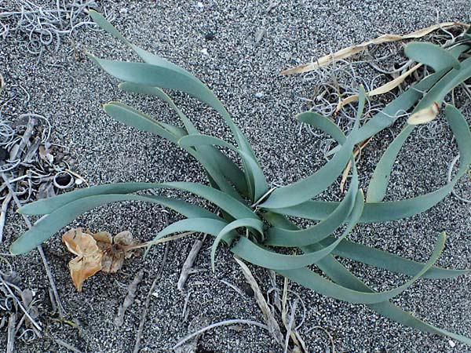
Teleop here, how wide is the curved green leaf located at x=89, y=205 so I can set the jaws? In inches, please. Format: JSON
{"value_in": 0.8}
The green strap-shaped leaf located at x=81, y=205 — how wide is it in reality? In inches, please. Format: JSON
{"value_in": 0.7}
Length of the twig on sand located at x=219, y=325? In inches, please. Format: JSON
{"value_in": 4.4}
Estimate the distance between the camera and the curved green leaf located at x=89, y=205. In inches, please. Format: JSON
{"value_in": 31.3}
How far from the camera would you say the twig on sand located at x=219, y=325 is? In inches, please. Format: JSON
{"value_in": 34.7}
